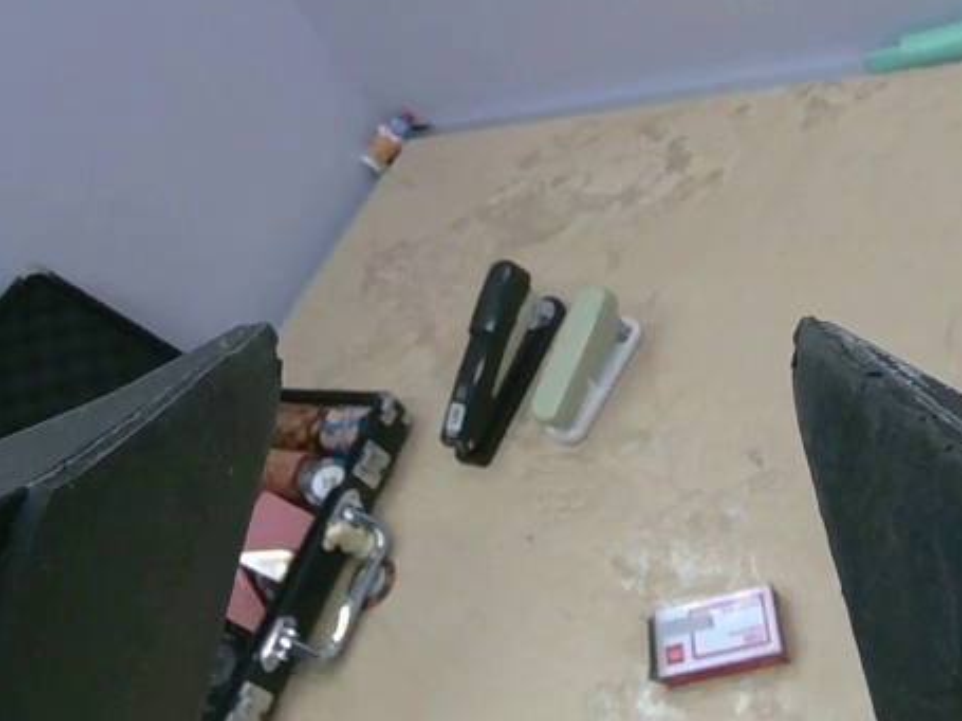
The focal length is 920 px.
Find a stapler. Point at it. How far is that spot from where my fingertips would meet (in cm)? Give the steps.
Where the fingertips would meet: at (525, 393), depth ~ 14.8 cm
Stapler: at (516, 318), depth ~ 70.3 cm
Forward = object depth - fingertip depth = 70.3 - 14.8 = 55.5 cm
Right of the fingertips ~ -1.4 cm
Down from the fingertips ~ 4.1 cm
Straight-line distance = sqrt(forward**2 + right**2 + down**2) = sqrt(55.5**2 + (-1.4)**2 + 4.1**2) = 55.7 cm
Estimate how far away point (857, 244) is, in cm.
63.4
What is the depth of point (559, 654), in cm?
53.9
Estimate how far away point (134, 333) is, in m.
0.829
